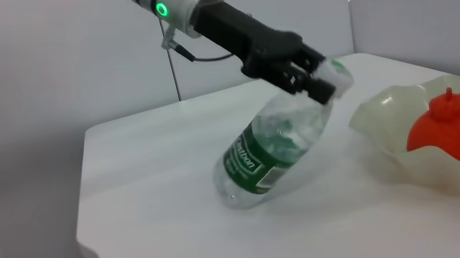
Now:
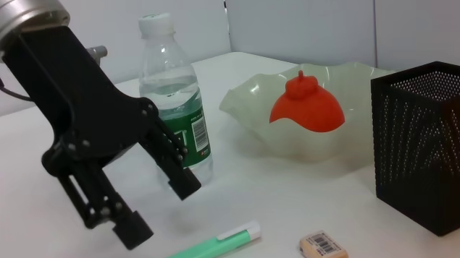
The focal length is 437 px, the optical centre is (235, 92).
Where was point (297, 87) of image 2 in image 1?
[444, 107]
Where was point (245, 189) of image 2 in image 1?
[379, 221]
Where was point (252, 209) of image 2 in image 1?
[389, 248]
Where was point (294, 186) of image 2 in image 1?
[440, 224]
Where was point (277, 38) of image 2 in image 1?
[409, 40]
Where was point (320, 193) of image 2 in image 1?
out of view
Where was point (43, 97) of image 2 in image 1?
moved
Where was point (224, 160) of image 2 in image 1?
[353, 182]
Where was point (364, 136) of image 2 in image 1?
out of view
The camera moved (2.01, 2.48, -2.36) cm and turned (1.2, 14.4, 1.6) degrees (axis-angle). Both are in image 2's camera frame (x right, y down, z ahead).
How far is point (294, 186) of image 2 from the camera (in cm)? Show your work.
Same point in image 1: (440, 224)
Lens distortion: small
Without the rotation = (440, 224) rotated by (-1.2, -14.4, -1.6) degrees = (322, 219)
Disparity in y = 219 - 186 = 33 px
Pixels from centre = 219 - 92 = 127 px
Depth = (focal length · move down - pixels from centre · move ahead) / disparity = (437 · 2.48 - 127 · (-2.36)) / 33 = (1083.76 - (-299.72)) / 33 = 1383.48 / 33 = 41.9 cm
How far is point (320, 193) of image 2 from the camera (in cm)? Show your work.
Same point in image 1: out of view, so can't triangulate
Depth by eye ≈ 40.8 cm
